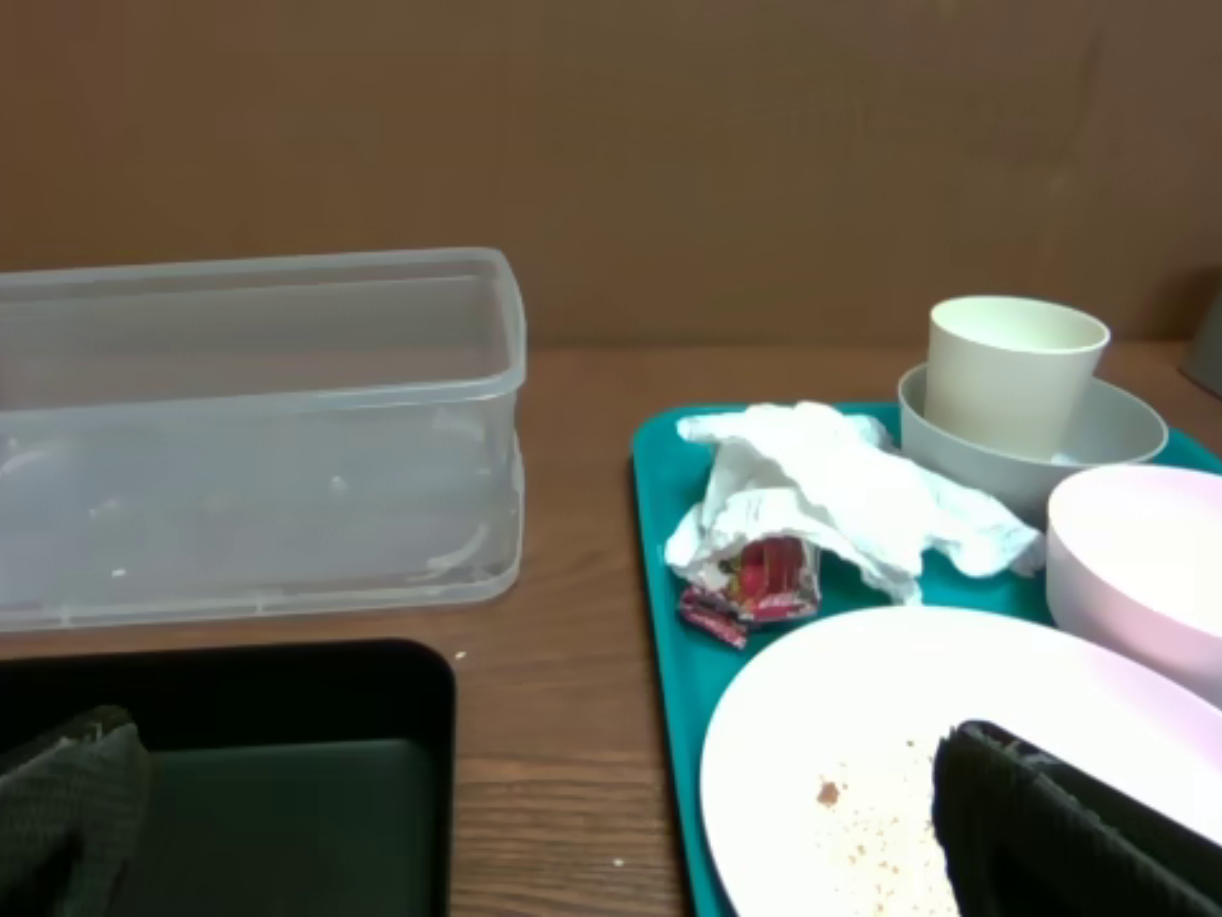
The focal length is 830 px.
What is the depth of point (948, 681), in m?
0.31
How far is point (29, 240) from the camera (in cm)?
59.9
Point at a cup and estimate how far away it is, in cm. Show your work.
Pixel: (1014, 347)
Edge pixels: (929, 350), (1084, 392)
Span in the image = sqrt((1084 - 929)^2 + (392 - 350)^2) = 161 px
True span: about 7.1 cm
Distance = focal length * true span / span in the image = 830 * 7.1 / 161 = 36.6 cm
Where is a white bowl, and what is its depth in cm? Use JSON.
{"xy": [1200, 569], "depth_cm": 34.3}
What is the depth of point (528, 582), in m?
0.38
